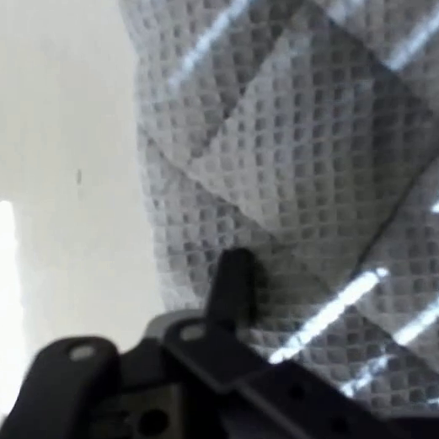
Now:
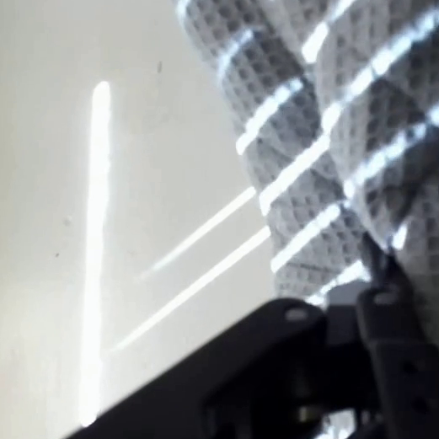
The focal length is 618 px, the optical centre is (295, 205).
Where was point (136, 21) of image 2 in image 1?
[41, 119]
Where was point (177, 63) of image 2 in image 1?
[103, 170]
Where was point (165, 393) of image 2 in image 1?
on the gripper
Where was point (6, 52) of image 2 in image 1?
out of view
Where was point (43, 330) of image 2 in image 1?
out of view
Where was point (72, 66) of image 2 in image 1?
out of view
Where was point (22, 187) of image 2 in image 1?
out of view
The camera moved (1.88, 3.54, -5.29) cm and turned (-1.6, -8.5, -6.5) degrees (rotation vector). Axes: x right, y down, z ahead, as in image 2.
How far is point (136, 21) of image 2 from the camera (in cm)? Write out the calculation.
In image 1: (41, 119)
Lens distortion: small
With the camera's turn undone = (41, 119) rotated by (1.6, 8.5, 6.5) degrees = (153, 84)
Shift in y = 84 − 21 = 63 px
Pixels from centre = 84 − 205 = -121 px
Depth = (focal length × move down − pixels from centre × move ahead) ÷ shift = (618 × 3.54 − (-121) × (-5.29)) ÷ 63 = (2187.72 − 640.09) ÷ 63 = 1547.63 ÷ 63 = 24.6 cm
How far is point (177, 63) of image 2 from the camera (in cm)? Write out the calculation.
In image 1: (103, 170)
Lens distortion: small
With the camera's turn undone = (103, 170) rotated by (1.6, 8.5, 6.5) degrees = (205, 138)
Shift in y = 138 − 63 = 75 px
Pixels from centre = 138 − 205 = -67 px
Depth = (focal length × move down − pixels from centre × move ahead) ÷ shift = (618 × 3.54 − (-67) × (-5.29)) ÷ 75 = (2187.72 − 354.43) ÷ 75 = 1833.29 ÷ 75 = 24.4 cm
